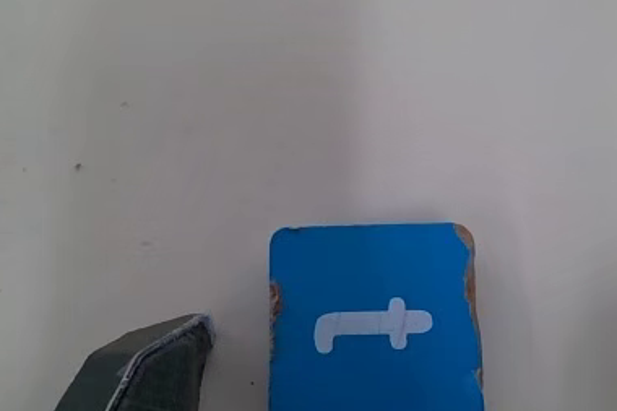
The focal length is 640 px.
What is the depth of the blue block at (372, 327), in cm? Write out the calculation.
Real size ≈ 3.0 cm
Opposite edges: (272, 329), (478, 326)
Apparent size = √((478 - 272)² + (329 - 326)²) = 206 px
Distance from the camera = focal length × real size / apparent size = 640 × 3.0 / 206 = 9.3 cm
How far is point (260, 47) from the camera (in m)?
0.120
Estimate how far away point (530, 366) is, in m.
0.106
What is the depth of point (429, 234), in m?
0.095
